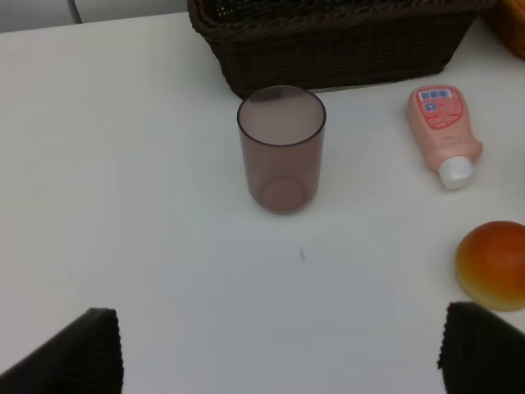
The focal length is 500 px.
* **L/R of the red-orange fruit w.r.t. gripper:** right
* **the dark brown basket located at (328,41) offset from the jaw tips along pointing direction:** 38.5 cm
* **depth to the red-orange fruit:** 35.0 cm
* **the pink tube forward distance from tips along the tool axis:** 32.9 cm
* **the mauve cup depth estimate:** 35.9 cm
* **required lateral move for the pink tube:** right
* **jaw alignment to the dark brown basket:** right 5.7 cm, up 2.9 cm
